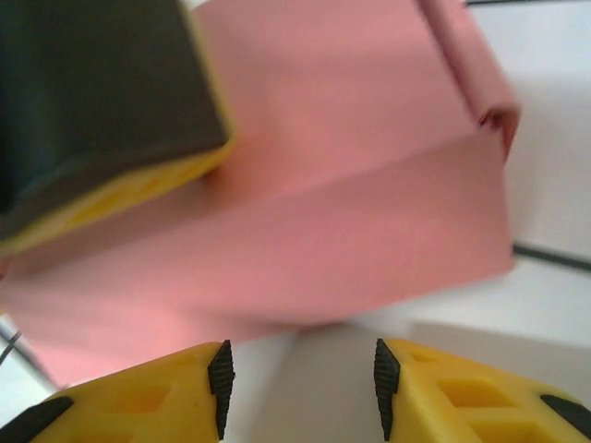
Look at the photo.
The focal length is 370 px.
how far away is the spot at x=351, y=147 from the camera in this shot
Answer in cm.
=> 8.3 centimetres from the camera.
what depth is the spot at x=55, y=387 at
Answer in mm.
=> Roughly 137 millimetres.
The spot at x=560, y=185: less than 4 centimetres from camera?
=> no
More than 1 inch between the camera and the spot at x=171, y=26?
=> yes
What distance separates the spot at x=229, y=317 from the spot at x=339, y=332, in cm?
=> Roughly 3.3 centimetres.
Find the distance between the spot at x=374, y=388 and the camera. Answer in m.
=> It's roughly 0.097 metres from the lens.
